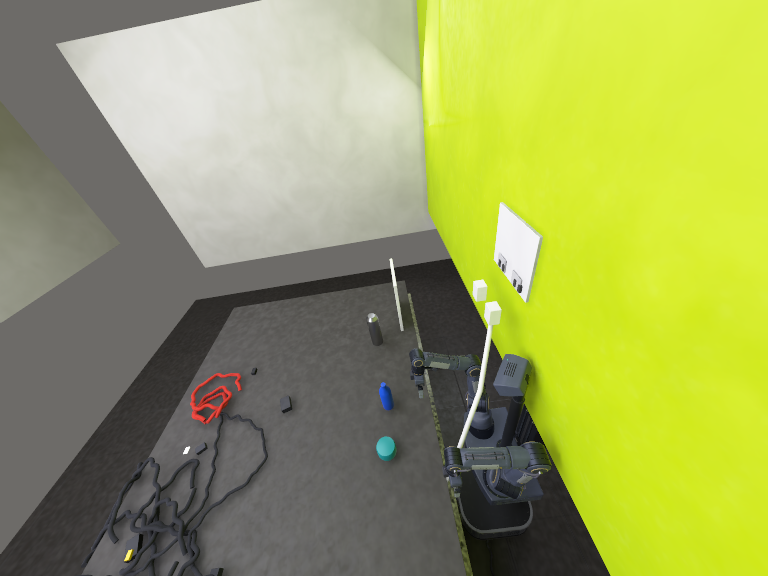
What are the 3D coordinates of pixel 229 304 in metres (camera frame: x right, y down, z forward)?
(-2.677, 0.286, 4.693)

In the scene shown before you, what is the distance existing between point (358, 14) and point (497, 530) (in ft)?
12.924

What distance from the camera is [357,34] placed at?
7.458 ft

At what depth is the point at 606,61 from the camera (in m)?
0.585

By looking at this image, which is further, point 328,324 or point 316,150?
point 316,150

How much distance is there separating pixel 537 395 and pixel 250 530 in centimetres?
146.8

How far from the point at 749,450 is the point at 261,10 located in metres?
3.393

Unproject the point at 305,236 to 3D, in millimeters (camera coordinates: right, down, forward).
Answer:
(-971, -637, 3350)

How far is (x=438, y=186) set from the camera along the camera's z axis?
2462 millimetres

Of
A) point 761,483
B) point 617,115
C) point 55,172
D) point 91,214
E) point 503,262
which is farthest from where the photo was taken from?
point 91,214

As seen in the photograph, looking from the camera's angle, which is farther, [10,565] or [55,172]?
[55,172]

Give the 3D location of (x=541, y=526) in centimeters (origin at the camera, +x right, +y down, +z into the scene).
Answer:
(111.9, 169.4, 192.4)

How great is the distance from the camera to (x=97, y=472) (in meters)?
2.722

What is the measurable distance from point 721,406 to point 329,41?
310.5 cm

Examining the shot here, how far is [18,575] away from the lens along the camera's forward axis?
216.3 centimetres

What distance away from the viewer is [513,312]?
1.271 metres

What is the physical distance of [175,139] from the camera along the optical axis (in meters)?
2.648

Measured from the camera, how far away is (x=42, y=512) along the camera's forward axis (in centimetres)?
250.6

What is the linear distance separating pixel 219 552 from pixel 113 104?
3553 mm

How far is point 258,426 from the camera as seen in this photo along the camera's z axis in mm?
1690

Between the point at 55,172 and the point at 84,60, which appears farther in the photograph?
the point at 55,172

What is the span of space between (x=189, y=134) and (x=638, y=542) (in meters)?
3.860

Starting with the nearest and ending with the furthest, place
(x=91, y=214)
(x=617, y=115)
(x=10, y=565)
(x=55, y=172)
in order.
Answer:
(x=617, y=115), (x=10, y=565), (x=55, y=172), (x=91, y=214)
